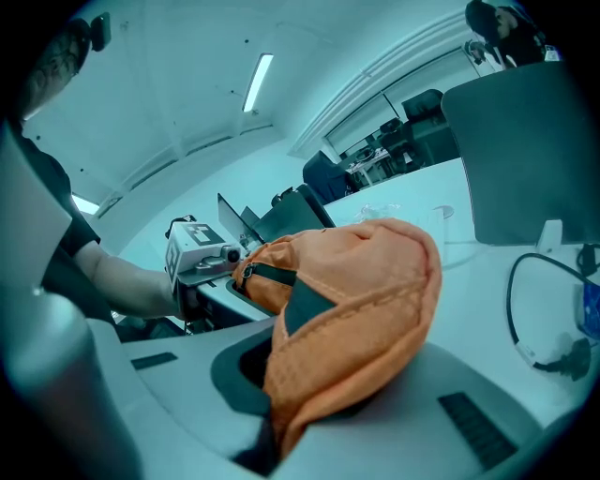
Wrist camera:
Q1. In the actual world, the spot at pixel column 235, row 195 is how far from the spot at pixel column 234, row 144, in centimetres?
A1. 130

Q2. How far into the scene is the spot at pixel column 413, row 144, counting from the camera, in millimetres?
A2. 1439

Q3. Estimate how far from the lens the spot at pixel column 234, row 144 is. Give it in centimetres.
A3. 269

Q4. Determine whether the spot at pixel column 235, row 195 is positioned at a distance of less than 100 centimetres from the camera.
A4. Nope

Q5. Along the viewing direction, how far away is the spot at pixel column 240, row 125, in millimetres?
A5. 2433

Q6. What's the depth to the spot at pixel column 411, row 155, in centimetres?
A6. 154

